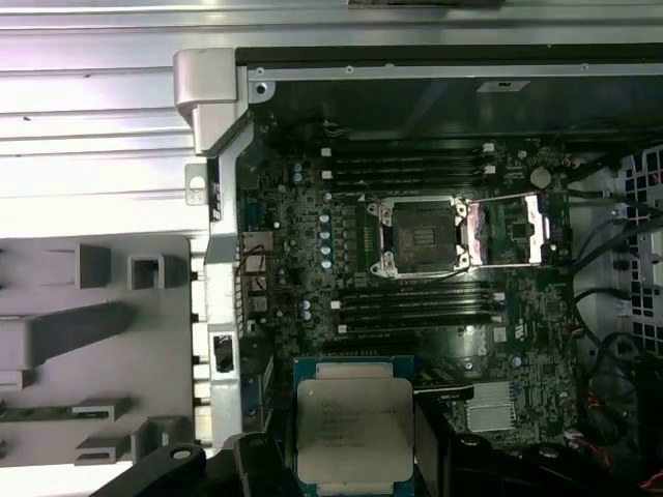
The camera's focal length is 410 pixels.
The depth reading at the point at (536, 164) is 38.9 centimeters.
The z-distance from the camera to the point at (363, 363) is 15.1 centimeters.
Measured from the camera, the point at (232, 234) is 23.8 centimeters away.
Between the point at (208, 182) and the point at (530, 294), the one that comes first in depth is the point at (208, 182).
